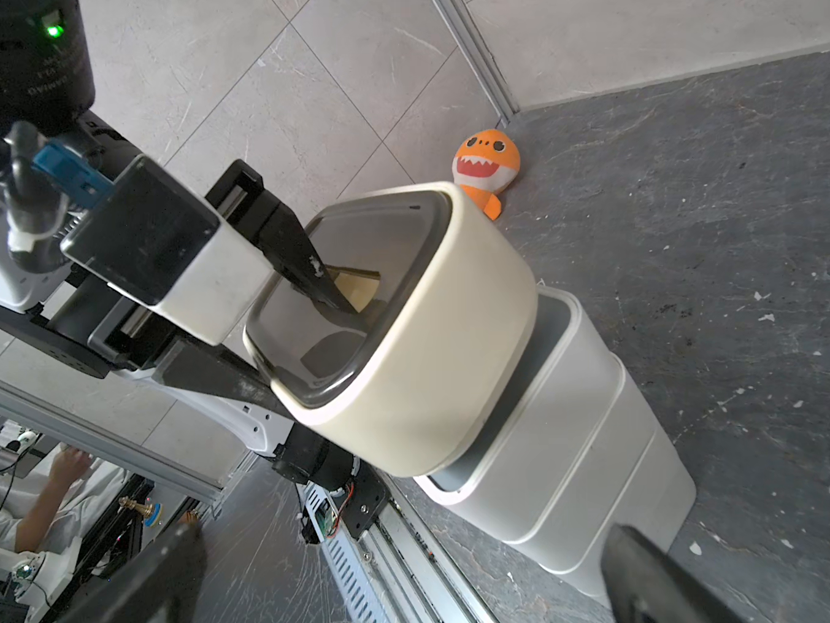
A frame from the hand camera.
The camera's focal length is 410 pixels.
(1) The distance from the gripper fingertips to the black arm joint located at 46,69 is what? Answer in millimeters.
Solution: 186
